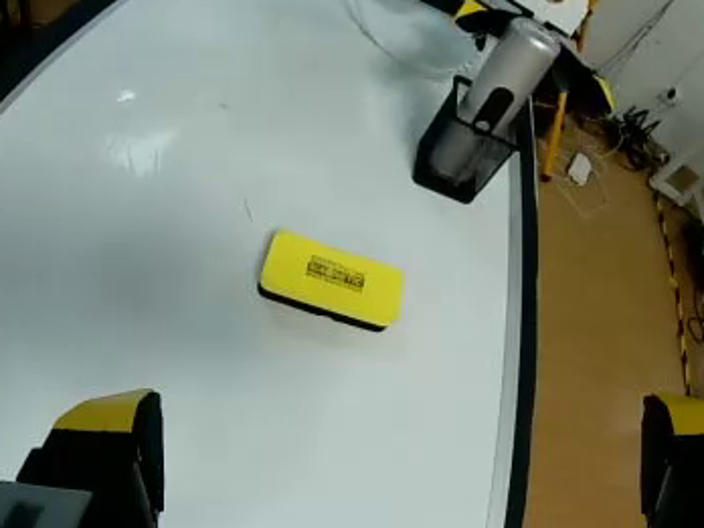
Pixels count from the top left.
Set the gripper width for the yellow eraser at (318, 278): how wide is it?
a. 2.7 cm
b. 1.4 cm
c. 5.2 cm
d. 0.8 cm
c
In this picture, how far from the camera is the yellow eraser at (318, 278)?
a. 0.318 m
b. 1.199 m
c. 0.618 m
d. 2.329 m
a
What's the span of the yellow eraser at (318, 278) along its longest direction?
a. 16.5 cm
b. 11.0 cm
b
